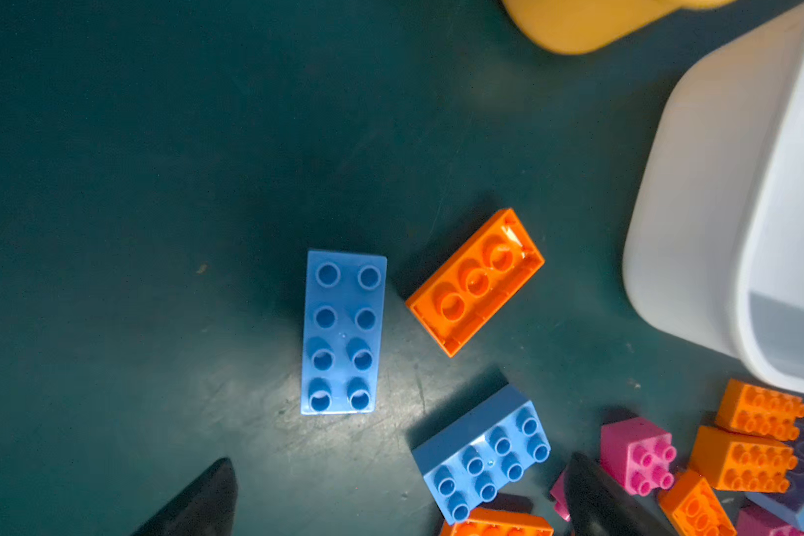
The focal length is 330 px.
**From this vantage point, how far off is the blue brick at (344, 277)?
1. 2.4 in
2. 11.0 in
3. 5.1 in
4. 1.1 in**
3

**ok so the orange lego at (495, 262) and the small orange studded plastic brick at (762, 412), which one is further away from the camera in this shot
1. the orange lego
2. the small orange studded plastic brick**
2

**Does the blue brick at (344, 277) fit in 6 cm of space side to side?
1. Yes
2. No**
1

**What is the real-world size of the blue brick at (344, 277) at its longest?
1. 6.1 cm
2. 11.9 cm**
1

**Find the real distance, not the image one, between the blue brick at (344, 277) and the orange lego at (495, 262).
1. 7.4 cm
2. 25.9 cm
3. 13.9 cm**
1

